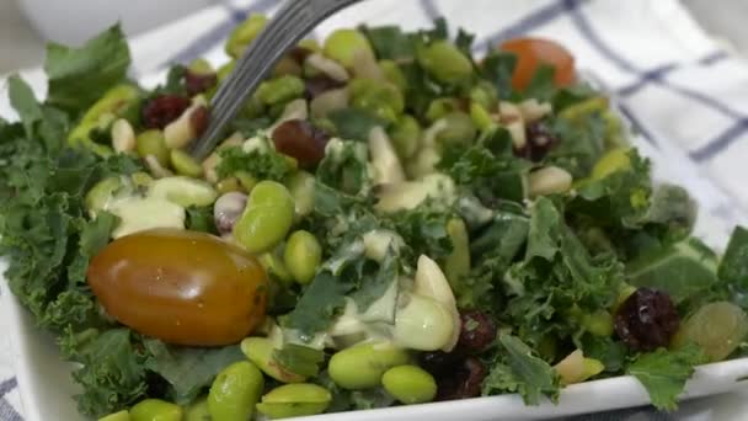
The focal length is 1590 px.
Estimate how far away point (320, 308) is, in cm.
27.8
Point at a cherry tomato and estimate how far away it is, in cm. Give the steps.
Location: (180, 287)
Endpoints: (89, 268), (265, 303)
Apparent size = sqrt((265 - 89)^2 + (303 - 268)^2) = 179 px
True size: about 3.1 cm
Depth = focal length * true size / apparent size = 1590 * 3.1 / 179 = 27.5 cm
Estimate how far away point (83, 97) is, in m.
0.344
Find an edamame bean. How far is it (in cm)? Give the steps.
Location: (364, 364)
Endpoints: (330, 374), (406, 352)
Apparent size = sqrt((406 - 330)^2 + (374 - 352)^2) = 79 px
True size: about 1.4 cm
Depth = focal length * true size / apparent size = 1590 * 1.4 / 79 = 28.2 cm
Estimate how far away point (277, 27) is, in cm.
31.0
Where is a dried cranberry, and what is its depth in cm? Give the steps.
Location: (646, 320)
Endpoints: (624, 341), (669, 298)
Apparent size = sqrt((669 - 624)^2 + (341 - 298)^2) = 62 px
True size: about 1.1 cm
Depth = focal length * true size / apparent size = 1590 * 1.1 / 62 = 28.2 cm
